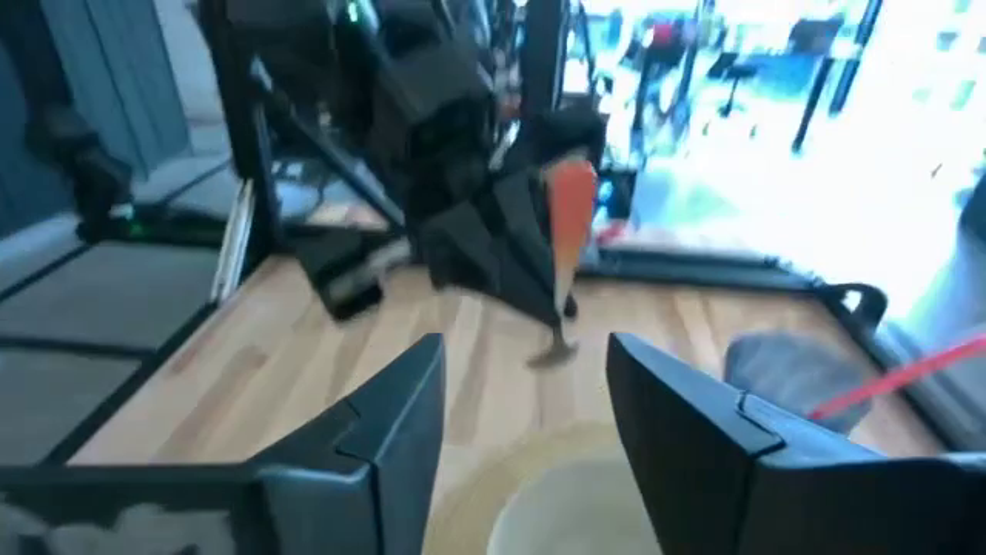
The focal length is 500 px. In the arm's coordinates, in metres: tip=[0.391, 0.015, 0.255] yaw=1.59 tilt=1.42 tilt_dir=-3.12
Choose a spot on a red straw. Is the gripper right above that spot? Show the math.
Red straw: at (966, 349)
Going straight down, the gripper lands: below the image
Offset right in the image ≈ 0.174 m
Offset up in the image ≈ 0.069 m
Image right, in the arm's axes = (cos(yaw), sin(yaw)) = (cos(1.59), sin(1.59)) = (-0.019, 1.000)
Image up, in the arm's axes = (-sin(yaw), cos(yaw)) = (-1.000, -0.019)
Move = offset right × image right + offset up × image up = 0.174 × (-0.019, 1.000) + 0.069 × (-1.000, -0.019) = (-0.072, 0.173) m
New position = tip + move = (0.391, 0.015) + (-0.072, 0.173) = (0.319, 0.188) m
Distance to move = √((-0.072)² + 0.173²) = 0.187 m
Lined up (within 0.02 m)? 0.187 ≥ 0.02, so no
